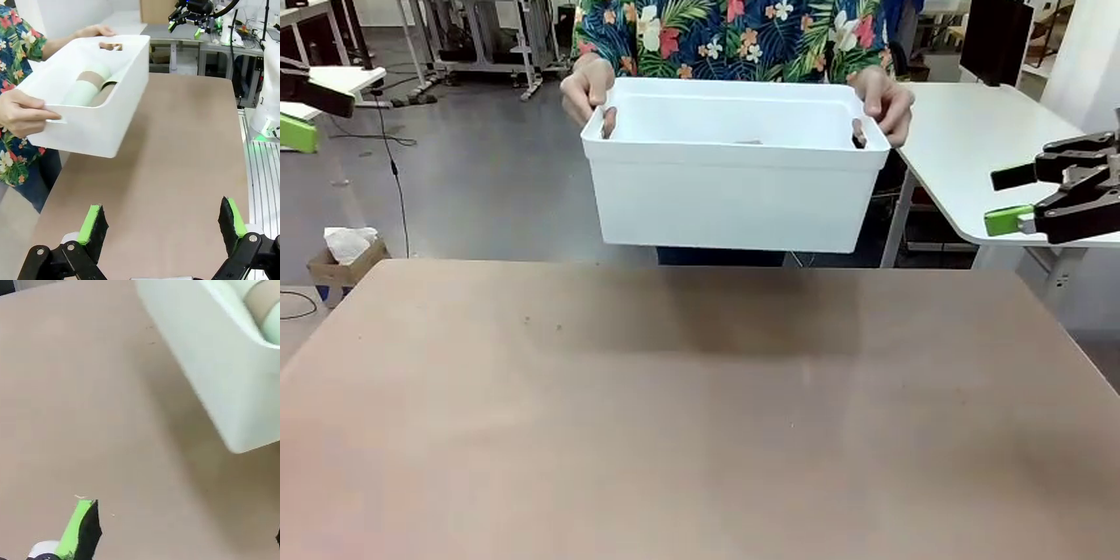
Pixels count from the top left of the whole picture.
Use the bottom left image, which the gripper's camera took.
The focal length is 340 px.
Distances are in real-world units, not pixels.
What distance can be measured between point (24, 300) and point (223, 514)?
2.523ft

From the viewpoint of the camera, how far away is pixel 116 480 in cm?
52.5

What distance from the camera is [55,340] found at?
0.755 m

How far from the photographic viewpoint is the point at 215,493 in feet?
1.655

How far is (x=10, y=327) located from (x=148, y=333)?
0.358 meters

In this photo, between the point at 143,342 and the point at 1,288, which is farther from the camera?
the point at 1,288

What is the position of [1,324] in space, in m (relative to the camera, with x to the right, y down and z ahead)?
(-0.366, -0.245, 0.811)

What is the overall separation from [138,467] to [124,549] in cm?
13.7

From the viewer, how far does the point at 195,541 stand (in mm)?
456

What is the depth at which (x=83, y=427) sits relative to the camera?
23.39 inches

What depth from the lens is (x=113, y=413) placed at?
2.009ft

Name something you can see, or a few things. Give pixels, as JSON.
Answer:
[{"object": "nested cups", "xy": [266, 298]}]

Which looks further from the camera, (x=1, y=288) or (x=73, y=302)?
(x=1, y=288)

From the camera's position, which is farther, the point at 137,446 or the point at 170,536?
the point at 137,446

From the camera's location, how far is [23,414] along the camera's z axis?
617 mm

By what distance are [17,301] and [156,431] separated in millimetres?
600

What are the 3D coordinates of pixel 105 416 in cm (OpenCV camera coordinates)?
(-6.2, -0.6, 60.9)

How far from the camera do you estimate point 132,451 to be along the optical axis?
0.559 m
